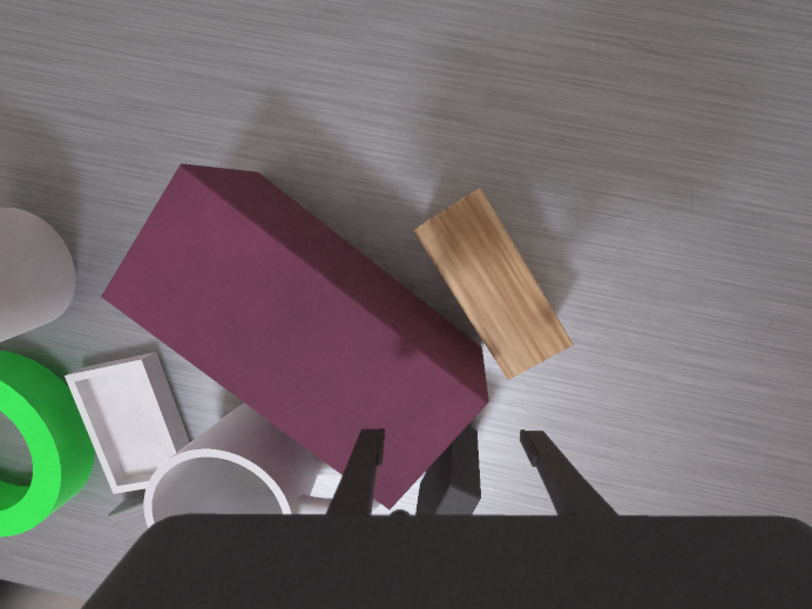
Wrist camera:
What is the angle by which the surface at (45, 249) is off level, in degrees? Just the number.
86
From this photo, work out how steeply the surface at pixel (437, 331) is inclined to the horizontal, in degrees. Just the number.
90
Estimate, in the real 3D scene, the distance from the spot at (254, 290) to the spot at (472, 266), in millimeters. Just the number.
89
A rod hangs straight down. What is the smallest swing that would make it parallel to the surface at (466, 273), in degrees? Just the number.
90
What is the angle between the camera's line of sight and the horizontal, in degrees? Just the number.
74
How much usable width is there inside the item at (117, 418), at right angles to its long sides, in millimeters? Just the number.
40
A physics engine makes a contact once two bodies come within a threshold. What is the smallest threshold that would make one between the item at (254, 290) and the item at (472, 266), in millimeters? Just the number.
8
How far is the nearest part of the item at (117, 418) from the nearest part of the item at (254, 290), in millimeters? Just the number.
56
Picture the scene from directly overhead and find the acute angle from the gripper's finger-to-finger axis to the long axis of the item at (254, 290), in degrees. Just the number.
36
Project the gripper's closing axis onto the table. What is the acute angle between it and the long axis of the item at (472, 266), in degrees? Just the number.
56
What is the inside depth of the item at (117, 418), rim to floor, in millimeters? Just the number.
8
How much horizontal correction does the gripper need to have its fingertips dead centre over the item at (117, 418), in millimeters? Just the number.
196
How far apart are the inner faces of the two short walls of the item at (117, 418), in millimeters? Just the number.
68
